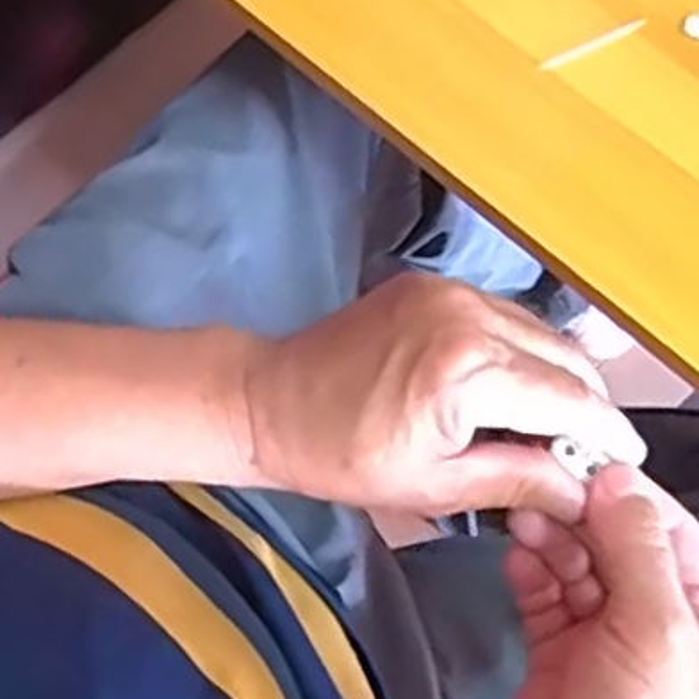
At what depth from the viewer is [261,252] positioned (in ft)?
1.822

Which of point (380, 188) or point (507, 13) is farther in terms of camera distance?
point (380, 188)

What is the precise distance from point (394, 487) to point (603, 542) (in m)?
0.072

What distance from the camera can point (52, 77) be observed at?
1017 mm

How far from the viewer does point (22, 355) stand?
35.3cm

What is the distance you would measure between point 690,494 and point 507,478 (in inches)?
8.13

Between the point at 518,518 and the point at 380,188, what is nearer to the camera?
the point at 518,518

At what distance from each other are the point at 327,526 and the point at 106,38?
73.7cm

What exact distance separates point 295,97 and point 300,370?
273mm

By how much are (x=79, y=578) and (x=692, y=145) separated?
1.111 feet

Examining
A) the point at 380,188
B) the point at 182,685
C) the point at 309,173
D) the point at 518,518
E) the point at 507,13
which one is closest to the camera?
the point at 182,685

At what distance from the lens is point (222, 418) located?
35.4 cm

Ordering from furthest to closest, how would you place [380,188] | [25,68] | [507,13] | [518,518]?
[25,68] > [380,188] > [507,13] > [518,518]

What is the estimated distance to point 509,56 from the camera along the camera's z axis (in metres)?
0.512

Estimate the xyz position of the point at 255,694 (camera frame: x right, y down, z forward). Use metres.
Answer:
(-0.033, 0.117, 0.349)

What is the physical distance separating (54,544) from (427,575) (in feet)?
0.721

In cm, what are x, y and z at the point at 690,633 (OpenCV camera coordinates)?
(10.6, 8.9, 33.3)

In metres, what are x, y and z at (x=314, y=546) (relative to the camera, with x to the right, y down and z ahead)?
(-0.017, 0.092, 0.478)

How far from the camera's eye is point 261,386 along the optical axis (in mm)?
358

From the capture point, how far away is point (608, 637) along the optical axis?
0.338 m

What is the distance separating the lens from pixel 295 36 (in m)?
0.513

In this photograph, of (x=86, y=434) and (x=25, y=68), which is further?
(x=25, y=68)

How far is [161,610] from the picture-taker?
0.345m
